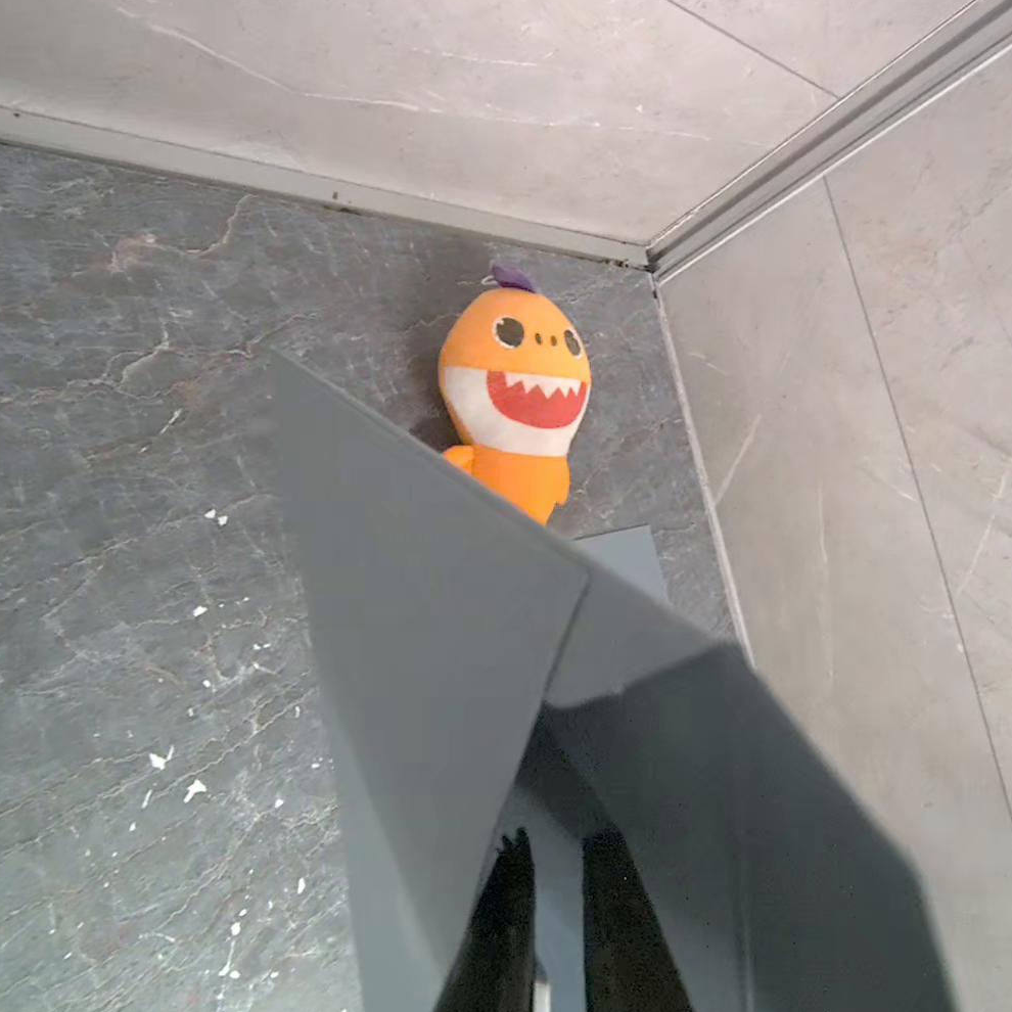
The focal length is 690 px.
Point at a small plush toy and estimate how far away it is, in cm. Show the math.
Pixel: (510, 361)
Endpoints: (446, 342), (575, 428)
Span in pixels = √((575 − 446)² + (428 − 342)²) = 155 px
Physical span ≈ 10.9 cm
Depth = focal length × physical span ÷ span in pixels = 690 × 10.9 ÷ 155 = 48.5 cm
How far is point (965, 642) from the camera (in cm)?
61.6
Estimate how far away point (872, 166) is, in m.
0.644
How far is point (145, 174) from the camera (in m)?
0.436
